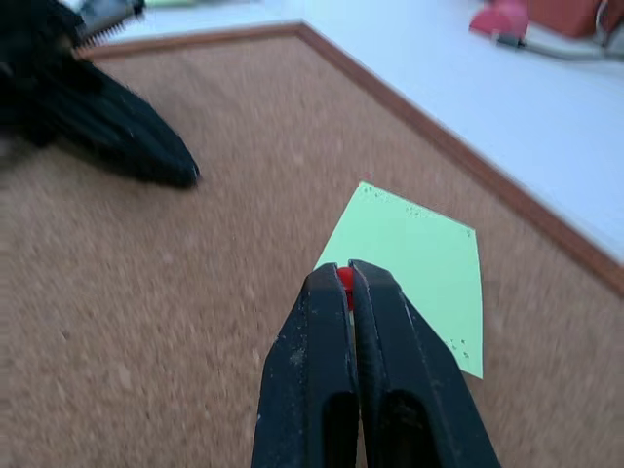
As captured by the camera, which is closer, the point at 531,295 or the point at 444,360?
the point at 444,360

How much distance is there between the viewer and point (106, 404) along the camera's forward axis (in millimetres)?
112

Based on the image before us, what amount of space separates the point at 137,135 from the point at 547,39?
466mm

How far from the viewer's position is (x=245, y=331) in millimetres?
133

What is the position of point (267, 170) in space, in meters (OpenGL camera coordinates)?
(-0.019, 0.033, -0.193)

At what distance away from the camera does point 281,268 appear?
0.153 m

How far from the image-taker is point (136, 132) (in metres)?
0.168

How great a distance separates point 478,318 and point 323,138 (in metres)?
0.126

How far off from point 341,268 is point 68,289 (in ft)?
0.334

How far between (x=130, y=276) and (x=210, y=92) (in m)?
0.142

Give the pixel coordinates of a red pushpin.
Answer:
[344, 277]

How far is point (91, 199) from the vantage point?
165 millimetres

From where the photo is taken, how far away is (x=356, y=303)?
82 millimetres

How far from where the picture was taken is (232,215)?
168 millimetres

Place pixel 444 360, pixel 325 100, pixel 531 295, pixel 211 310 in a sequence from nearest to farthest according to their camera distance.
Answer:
pixel 444 360
pixel 211 310
pixel 531 295
pixel 325 100

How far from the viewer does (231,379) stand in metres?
0.121

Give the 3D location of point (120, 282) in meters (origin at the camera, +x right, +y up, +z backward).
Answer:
(-0.068, -0.017, -0.139)

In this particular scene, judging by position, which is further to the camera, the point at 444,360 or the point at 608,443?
the point at 608,443
